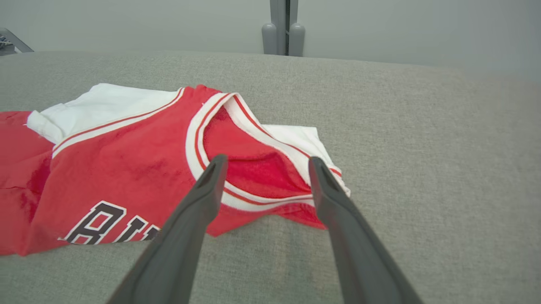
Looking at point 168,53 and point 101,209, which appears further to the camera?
point 168,53

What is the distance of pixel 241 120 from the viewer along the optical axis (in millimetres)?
194

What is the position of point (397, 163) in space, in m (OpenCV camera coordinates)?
(0.124, 0.014, 0.197)

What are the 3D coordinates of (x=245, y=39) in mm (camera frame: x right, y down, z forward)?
(-66, -301, 565)

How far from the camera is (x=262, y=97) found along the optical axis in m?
0.248

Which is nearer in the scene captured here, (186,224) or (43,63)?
(186,224)

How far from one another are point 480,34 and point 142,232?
712mm

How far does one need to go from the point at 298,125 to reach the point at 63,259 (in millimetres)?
253

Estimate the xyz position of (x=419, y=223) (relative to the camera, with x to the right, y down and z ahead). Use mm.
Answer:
(127, 63, 172)

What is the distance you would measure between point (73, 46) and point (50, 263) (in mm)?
823

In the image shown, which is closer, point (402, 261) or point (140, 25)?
point (402, 261)

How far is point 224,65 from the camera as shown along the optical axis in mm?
286

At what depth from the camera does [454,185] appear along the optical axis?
185 millimetres

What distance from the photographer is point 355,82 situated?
25.4cm

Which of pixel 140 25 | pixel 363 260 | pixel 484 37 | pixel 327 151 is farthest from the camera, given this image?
pixel 140 25

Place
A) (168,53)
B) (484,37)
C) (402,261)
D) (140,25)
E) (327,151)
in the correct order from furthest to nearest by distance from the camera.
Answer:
(140,25) > (484,37) > (168,53) > (327,151) > (402,261)

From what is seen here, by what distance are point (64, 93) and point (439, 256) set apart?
46.8 cm

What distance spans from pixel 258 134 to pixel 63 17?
2.687 feet

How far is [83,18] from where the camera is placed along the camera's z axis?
0.576m

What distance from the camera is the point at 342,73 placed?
26.6 centimetres

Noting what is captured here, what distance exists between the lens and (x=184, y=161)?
0.542ft

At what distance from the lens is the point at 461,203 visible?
178 mm

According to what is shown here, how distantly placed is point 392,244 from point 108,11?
2.629ft
